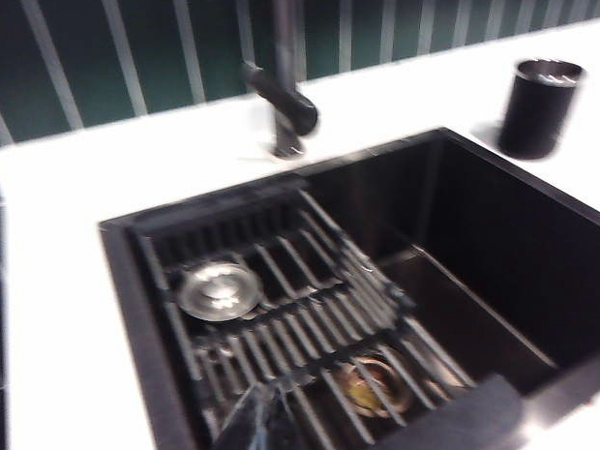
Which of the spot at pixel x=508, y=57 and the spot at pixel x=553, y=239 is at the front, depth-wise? the spot at pixel x=553, y=239
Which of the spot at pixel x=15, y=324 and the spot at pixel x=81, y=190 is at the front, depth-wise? the spot at pixel x=15, y=324
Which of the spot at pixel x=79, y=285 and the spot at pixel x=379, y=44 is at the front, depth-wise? the spot at pixel x=79, y=285
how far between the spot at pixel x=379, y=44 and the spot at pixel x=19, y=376 0.626 meters
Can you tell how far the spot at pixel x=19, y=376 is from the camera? 0.342 meters
